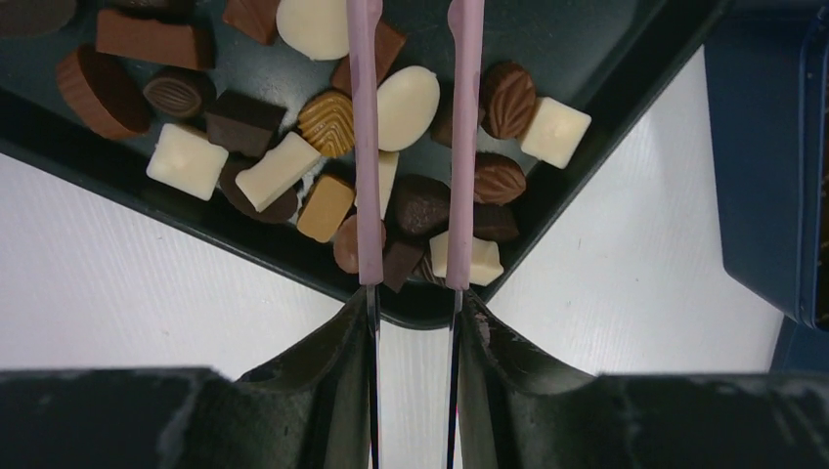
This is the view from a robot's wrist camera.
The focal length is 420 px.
lateral gap from the jaws to the chocolate near (96, 85) (millimeters; positive means right) = -123
sideways offset of the black tray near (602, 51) from fingertips (millimeters; count right as positive) = 90
lens-to-black tray distance (millimeters) = 201
the chocolate near (96, 85) forward offset from fingertips along the tool axis (millimeters) = 68
